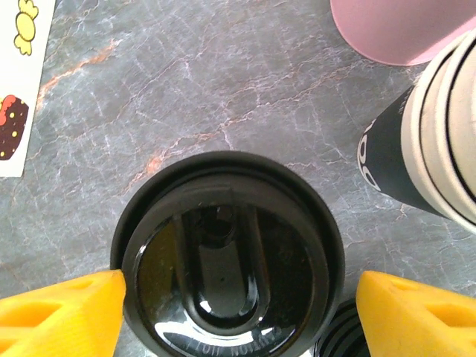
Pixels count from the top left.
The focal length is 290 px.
> Measuring how far the tumbler at column 405, row 26 is from the coffee at column 227, row 256, with the tape's end hooked on the tumbler at column 405, row 26, which way does the tape run across the photo: right or left?
A. right
B. left
B.
> Is a rightward move in the image the correct choice for getting from the tumbler at column 405, row 26 to the coffee at column 227, row 256?
A. no
B. yes
A.
> With two side-by-side cameras at this spot, which would have the smaller pixel offset between views: the tumbler at column 405, row 26 or the coffee at column 227, row 256?
A. the tumbler
B. the coffee
A.
